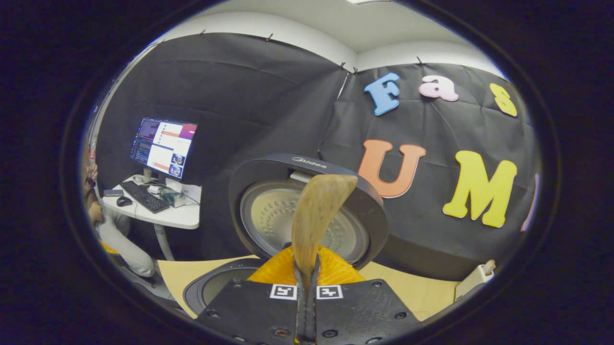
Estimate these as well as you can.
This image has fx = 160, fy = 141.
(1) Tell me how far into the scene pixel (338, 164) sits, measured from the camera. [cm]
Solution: ~92.2 cm.
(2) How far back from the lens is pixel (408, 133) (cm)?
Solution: ~63.8 cm.
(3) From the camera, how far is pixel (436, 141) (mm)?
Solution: ~516 mm.
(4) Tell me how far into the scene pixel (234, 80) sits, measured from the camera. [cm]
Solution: ~75.9 cm.
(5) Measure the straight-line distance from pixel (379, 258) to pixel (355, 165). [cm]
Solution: ~58.0 cm.
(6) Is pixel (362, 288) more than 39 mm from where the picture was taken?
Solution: Yes.
